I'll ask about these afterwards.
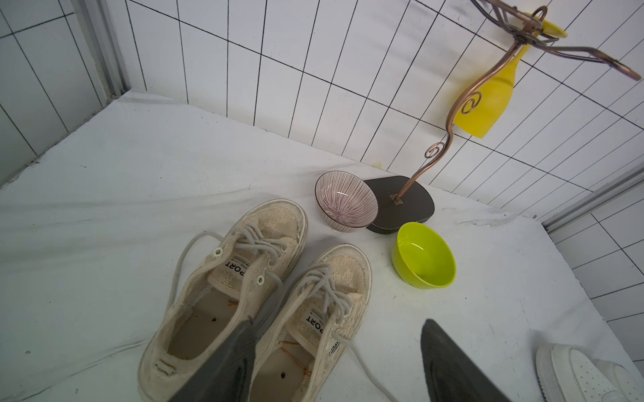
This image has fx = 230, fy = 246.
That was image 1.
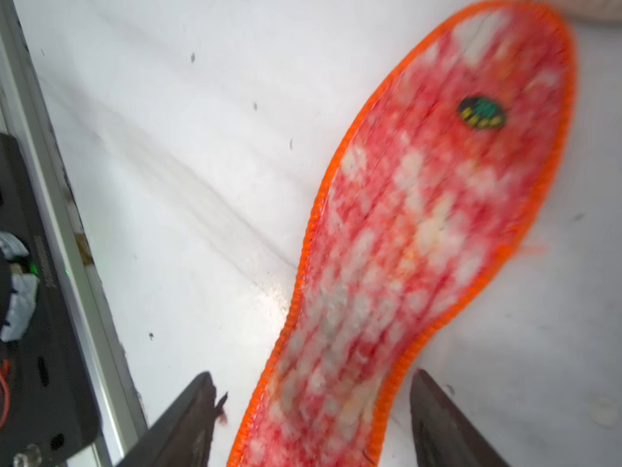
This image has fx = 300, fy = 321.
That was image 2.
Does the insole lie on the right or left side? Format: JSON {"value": "right"}
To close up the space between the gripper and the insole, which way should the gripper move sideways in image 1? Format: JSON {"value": "left"}
